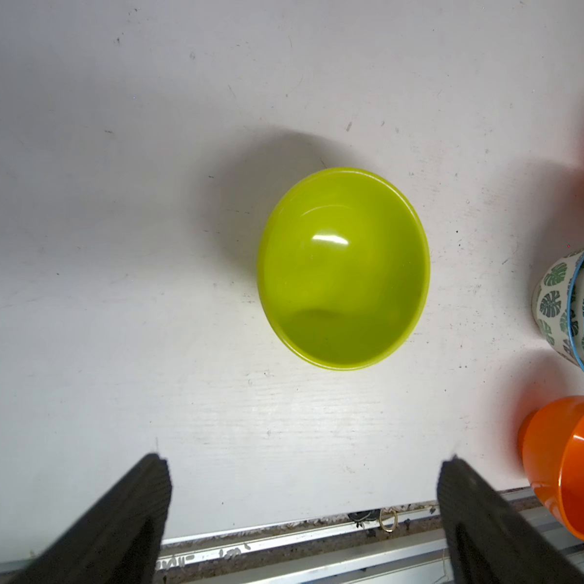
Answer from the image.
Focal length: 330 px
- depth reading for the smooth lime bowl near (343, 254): 9.3 inches
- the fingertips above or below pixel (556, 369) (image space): below
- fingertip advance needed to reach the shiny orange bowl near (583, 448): 5.9 inches
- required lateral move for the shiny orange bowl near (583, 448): right
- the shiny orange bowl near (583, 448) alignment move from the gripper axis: 10.3 inches right and 7.1 inches down
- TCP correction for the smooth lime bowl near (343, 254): 1.0 inches right and 0.0 inches up
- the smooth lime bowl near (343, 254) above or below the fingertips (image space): above
